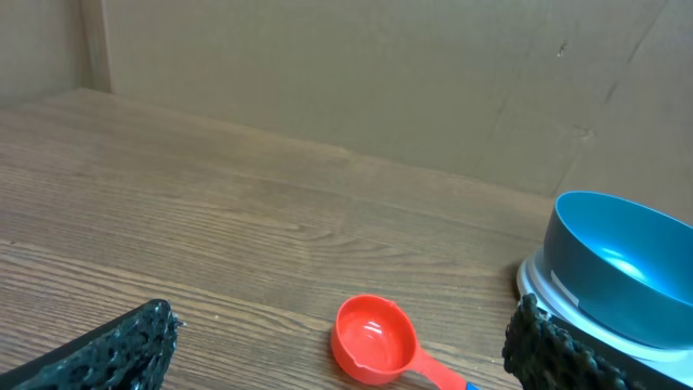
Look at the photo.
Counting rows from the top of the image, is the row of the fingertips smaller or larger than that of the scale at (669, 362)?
The row number is smaller for the fingertips.
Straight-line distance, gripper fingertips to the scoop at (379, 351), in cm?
That's about 19.3 centimeters.
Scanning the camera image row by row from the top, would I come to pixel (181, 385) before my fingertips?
No.
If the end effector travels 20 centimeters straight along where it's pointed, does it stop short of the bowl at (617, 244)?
yes
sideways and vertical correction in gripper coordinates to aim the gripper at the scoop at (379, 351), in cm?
The gripper should go 2.5 centimeters to the right and 15.2 centimeters down.
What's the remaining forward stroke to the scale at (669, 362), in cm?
Looks like 13.2 centimeters.
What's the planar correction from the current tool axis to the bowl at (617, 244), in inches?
The sideways and vertical offset from the gripper's axis to the bowl at (617, 244) is 11.6 inches to the right and 5.6 inches down.
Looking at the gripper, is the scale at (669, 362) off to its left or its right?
I'm going with right.
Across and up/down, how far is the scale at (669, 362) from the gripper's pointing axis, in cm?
The sideways and vertical offset from the gripper's axis to the scale at (669, 362) is 27.1 centimeters to the right and 18.2 centimeters down.
